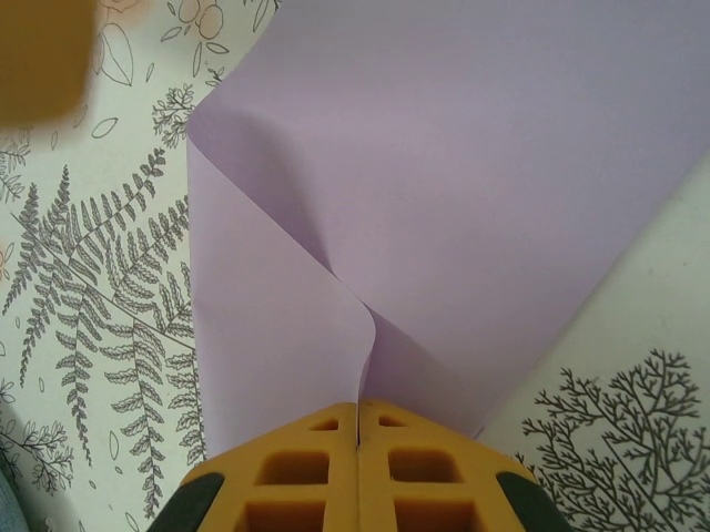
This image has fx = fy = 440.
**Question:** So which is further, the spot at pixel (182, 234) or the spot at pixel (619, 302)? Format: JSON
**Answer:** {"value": "spot at pixel (182, 234)"}

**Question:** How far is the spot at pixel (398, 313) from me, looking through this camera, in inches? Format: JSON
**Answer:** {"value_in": 3.7}

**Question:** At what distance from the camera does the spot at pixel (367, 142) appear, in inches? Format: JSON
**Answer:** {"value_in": 3.9}

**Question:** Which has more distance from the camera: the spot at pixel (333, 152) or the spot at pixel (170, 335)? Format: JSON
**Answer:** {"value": "spot at pixel (170, 335)"}

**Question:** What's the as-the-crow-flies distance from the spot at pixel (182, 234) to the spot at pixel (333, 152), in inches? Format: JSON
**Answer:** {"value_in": 2.0}

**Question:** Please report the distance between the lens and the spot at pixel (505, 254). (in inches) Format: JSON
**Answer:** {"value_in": 3.3}

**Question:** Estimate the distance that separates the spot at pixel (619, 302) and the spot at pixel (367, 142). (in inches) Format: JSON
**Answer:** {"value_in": 2.4}

